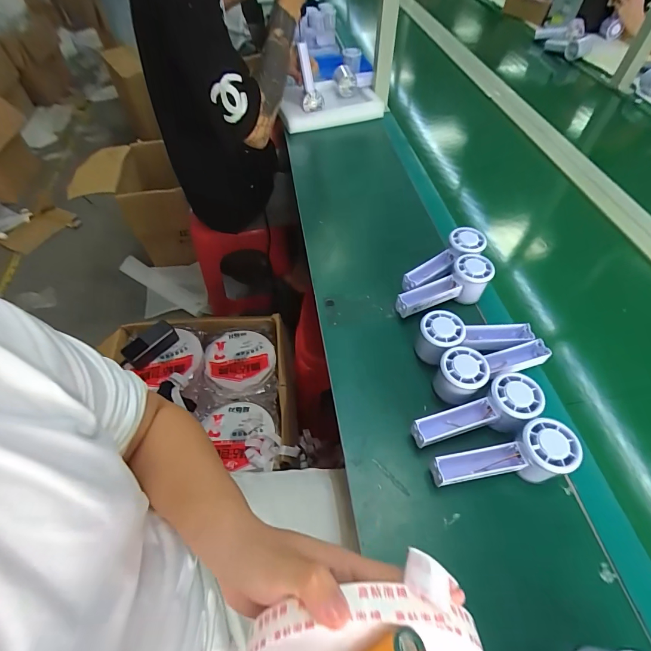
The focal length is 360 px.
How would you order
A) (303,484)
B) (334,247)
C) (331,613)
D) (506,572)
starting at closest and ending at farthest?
(331,613), (506,572), (303,484), (334,247)

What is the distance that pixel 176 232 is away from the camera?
4.843 feet

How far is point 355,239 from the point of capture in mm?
851

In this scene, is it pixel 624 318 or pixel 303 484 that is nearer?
pixel 303 484

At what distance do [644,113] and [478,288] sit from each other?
1074mm

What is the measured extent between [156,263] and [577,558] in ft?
5.64

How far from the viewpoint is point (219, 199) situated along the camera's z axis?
1053 mm

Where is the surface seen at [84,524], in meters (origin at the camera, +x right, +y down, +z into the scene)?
(-0.156, 0.129, 0.232)

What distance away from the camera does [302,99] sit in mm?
917

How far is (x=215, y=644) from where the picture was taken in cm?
38.9

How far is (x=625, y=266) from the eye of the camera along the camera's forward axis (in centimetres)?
162.9

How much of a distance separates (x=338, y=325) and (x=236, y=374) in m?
0.49

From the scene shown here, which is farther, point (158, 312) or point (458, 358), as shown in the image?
point (158, 312)

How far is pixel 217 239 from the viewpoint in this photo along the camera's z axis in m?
1.20

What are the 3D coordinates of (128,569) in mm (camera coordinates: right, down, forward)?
(-147, 182, 267)

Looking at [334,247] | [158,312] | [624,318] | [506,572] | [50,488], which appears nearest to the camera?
[50,488]

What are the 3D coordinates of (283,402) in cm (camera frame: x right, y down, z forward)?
(-10.7, 19.5, 91.1)

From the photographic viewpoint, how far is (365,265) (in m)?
0.90

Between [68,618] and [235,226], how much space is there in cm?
104.9

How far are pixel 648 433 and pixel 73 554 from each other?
7.295 feet

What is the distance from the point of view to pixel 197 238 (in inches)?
48.92

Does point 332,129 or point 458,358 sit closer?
point 458,358

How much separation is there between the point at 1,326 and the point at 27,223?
2339 mm
